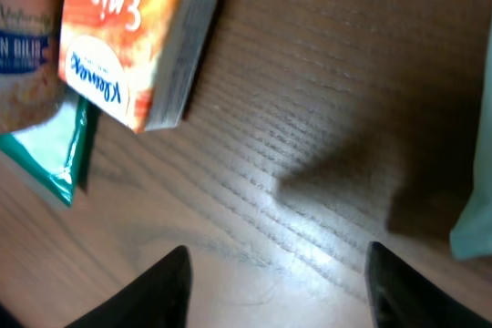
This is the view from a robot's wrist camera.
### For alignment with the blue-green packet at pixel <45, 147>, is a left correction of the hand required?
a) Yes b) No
a

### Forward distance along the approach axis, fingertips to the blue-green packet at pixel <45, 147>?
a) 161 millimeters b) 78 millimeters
b

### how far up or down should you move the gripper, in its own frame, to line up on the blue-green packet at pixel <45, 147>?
up: 12 millimeters

